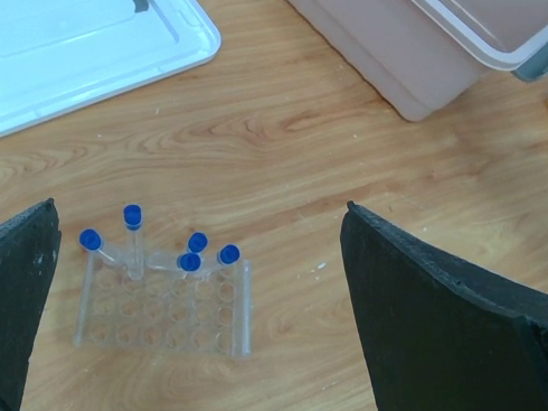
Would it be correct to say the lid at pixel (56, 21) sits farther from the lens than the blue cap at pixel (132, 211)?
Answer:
yes
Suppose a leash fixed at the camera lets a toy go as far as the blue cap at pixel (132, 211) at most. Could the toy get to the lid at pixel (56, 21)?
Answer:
no
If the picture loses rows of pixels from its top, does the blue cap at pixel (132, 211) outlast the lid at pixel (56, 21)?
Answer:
yes
